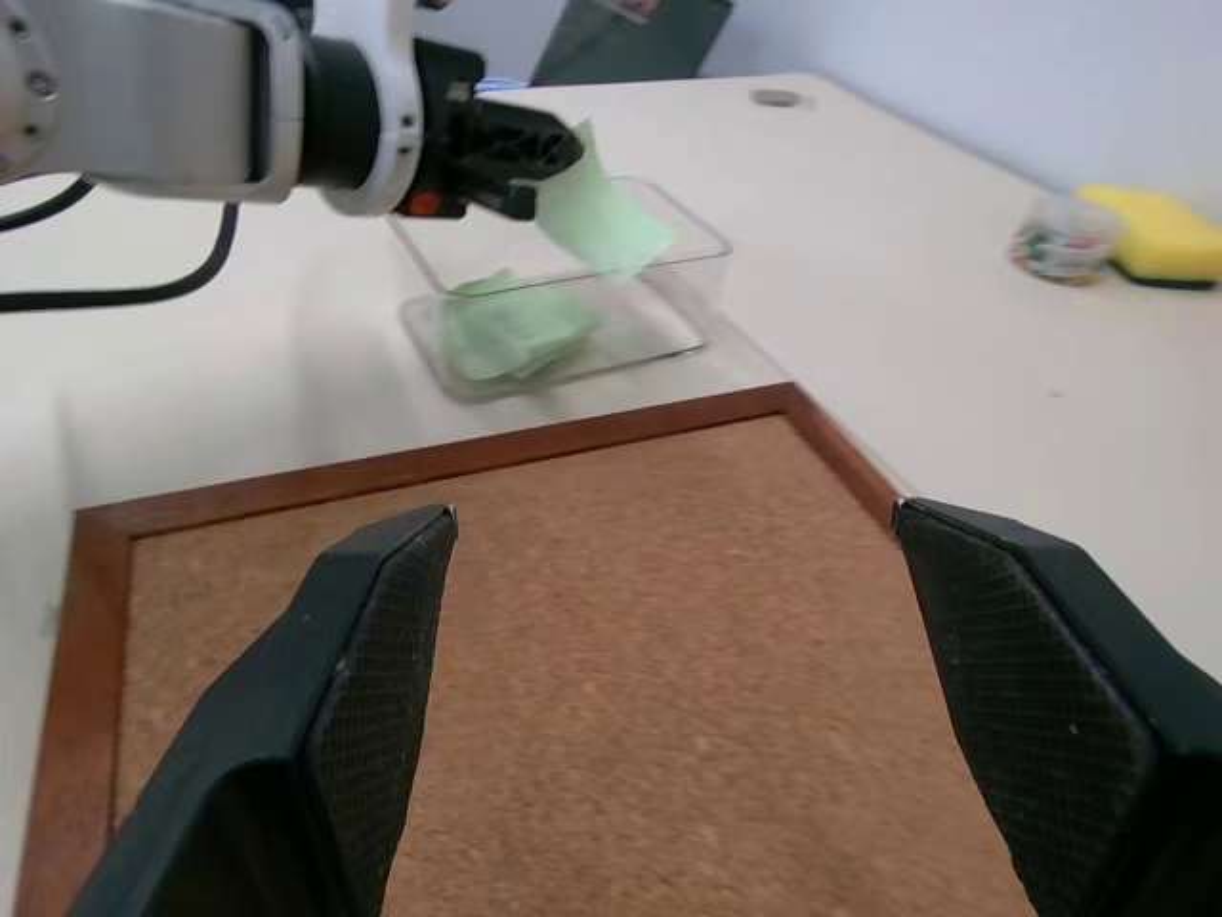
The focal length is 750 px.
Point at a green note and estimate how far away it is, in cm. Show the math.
Position in the image: (602, 209)
Endpoints: (563, 172), (639, 270)
Apparent size = √((639 - 563)² + (270 - 172)²) = 124 px
True size ≈ 5.3 cm
Distance = focal length × true size / apparent size = 750 × 5.3 / 124 = 32.1 cm
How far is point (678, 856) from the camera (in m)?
0.19
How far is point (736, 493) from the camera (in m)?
0.29
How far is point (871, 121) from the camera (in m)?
0.74
